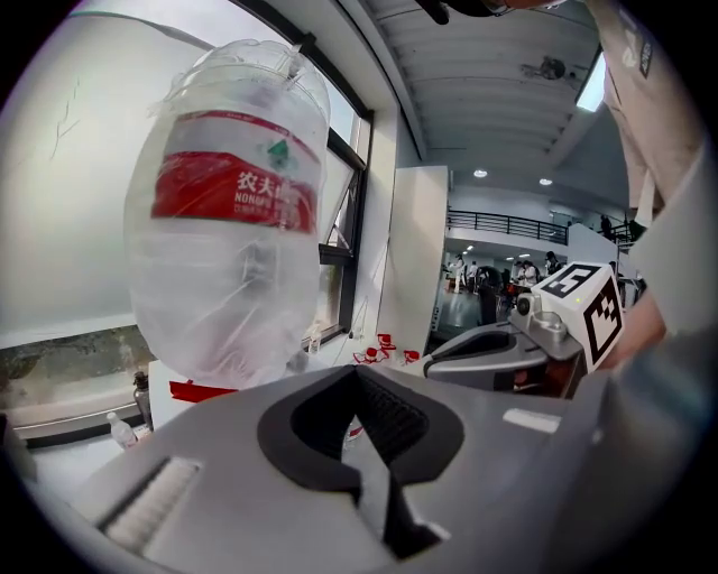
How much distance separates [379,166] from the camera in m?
1.299

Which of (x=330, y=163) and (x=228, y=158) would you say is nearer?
(x=228, y=158)

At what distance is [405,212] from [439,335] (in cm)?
165.9

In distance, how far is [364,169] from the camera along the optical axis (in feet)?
4.375

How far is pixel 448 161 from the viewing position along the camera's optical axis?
204.3 centimetres

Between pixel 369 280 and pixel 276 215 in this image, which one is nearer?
pixel 276 215

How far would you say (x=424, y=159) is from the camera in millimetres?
2188

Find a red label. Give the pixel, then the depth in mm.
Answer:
(230,192), 110 mm

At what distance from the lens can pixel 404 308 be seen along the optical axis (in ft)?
4.220

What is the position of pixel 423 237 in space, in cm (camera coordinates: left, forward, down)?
(-49.2, 118.3, -35.6)

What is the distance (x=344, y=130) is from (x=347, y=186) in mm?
539

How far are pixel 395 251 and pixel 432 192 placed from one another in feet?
1.777

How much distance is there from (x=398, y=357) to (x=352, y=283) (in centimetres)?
72.1

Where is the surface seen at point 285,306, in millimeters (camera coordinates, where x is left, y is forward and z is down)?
(90, 202, 27)

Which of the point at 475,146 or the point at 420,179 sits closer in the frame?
the point at 420,179

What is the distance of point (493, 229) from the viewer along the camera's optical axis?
20.253 feet

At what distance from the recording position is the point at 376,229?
4.454 ft

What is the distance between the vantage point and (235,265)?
132 millimetres
